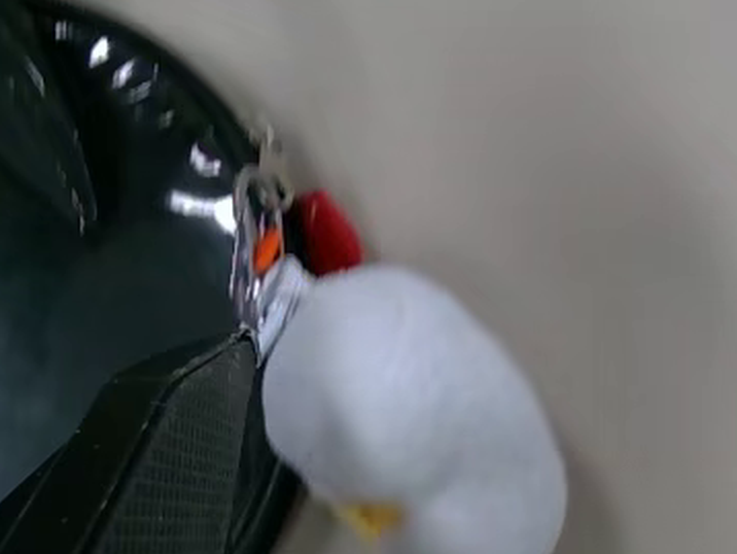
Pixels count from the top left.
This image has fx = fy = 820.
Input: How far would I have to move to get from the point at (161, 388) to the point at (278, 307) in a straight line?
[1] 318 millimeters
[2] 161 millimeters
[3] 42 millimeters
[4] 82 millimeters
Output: [4] 82 millimeters
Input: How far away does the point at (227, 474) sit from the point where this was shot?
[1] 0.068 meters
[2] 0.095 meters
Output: [2] 0.095 meters
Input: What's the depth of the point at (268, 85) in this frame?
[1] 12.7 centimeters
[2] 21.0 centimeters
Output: [2] 21.0 centimeters
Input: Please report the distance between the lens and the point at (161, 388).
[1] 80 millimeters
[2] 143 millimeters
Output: [1] 80 millimeters
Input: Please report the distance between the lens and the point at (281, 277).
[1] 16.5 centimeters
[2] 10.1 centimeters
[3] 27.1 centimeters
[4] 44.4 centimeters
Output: [1] 16.5 centimeters
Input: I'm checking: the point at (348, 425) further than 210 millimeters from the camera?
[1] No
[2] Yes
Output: [1] No
